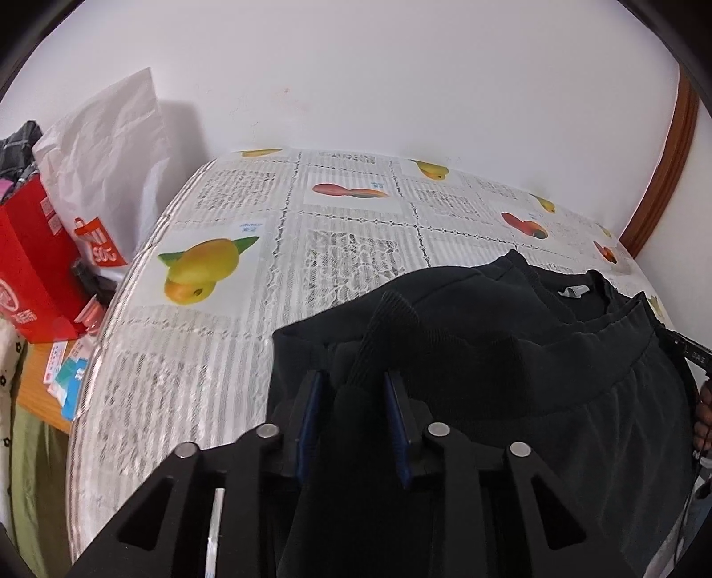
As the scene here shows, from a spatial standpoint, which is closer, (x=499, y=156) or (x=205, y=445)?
(x=205, y=445)

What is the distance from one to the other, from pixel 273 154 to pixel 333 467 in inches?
14.71

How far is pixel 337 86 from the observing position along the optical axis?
0.912 feet

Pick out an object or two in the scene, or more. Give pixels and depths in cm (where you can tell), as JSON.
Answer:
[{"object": "tabletop", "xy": [356, 231], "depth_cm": 23.9}, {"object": "black garment", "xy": [490, 356]}]

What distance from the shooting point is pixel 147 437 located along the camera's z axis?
110 mm

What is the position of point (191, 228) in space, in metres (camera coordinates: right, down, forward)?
(-0.149, -0.072, 0.217)

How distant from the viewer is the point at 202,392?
135 mm

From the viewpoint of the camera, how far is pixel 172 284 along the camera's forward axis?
17.6 cm

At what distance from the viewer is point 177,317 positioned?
0.161 meters

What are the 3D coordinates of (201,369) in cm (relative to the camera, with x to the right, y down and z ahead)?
(-9.0, 3.8, 14.3)

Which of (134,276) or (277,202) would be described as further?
(277,202)

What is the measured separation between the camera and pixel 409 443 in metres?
0.072

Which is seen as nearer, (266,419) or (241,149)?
(266,419)

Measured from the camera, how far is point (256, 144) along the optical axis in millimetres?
338

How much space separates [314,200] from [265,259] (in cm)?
9.8

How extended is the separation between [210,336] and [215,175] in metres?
0.234

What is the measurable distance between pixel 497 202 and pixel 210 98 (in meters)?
0.445

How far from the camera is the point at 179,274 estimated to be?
0.183 metres
